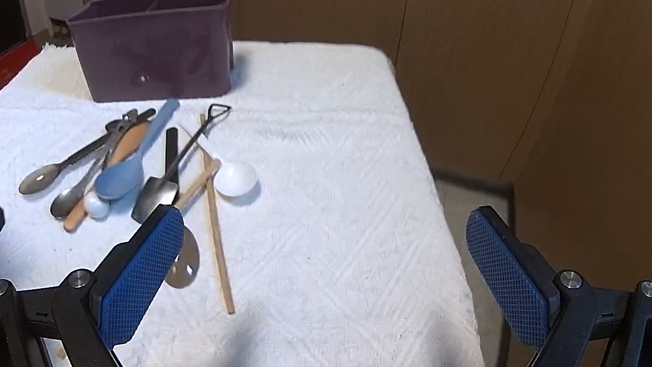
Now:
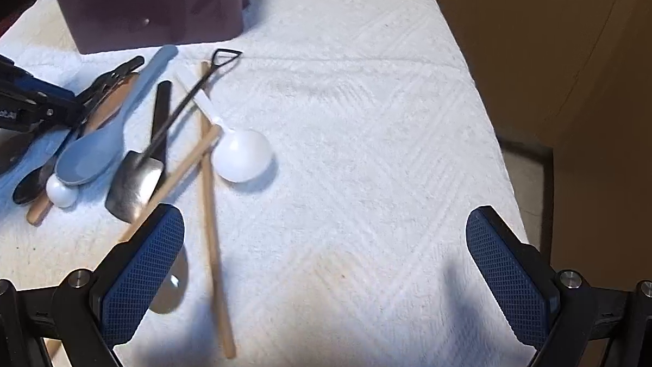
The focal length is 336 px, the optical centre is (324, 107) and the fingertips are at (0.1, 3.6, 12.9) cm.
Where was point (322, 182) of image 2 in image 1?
[293, 197]
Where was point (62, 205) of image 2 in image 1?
[96, 216]
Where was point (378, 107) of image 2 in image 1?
[334, 146]
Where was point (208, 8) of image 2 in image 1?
[201, 71]
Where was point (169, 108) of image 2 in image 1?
[178, 147]
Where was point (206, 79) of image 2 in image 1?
[205, 126]
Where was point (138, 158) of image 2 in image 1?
[158, 182]
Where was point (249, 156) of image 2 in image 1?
[240, 180]
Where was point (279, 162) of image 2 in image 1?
[261, 184]
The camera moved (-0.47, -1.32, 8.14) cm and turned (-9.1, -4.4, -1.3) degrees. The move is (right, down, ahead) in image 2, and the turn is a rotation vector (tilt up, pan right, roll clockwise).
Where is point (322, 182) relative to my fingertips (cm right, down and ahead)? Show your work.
In image 1: (293, 197)
Lens distortion: small
With the camera's turn undone = (293, 197) rotated by (9.1, 4.4, 1.3) degrees = (318, 141)
Parallax in y = 141 - 182 = -41 px
Pixels from centre = 141 - 107 = 34 px
Depth = (focal length * move down - pixels from centre * move ahead) / parallax = (336 * (-1.32) - 34 * 8.14) / (-41) = (-443.52 - 276.76) / (-41) = -720.28 / (-41) = 17.6 cm
Right of the camera = (x - centre x) * depth / focal length = (322 - 324) * 17.6 / 336 = -0.1 cm
Down from the camera = (y - centre y) * depth / focal length = (182 - 107) * 17.6 / 336 = 3.9 cm
Offset = (right, down, depth) - fingertips = (-0.1, 3.9, 17.6) - (0.1, 3.6, 12.9) = (-0.2, 0.3, 4.7) cm
Would closing now pinch that exact spot? no
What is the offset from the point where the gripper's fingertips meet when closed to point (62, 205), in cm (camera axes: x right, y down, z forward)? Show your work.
In image 1: (96, 216)
Lens distortion: too large to triangulate
Depth by eye ≈ 15.1 cm
Right of the camera ≈ -16.0 cm
Down from the camera ≈ 5.9 cm
Offset = (right, down, depth) - fingertips = (-16.0, 5.9, 15.1) - (0.1, 3.6, 12.9) = (-16.1, 2.3, 2.2) cm
Would closing now pinch that exact spot? no
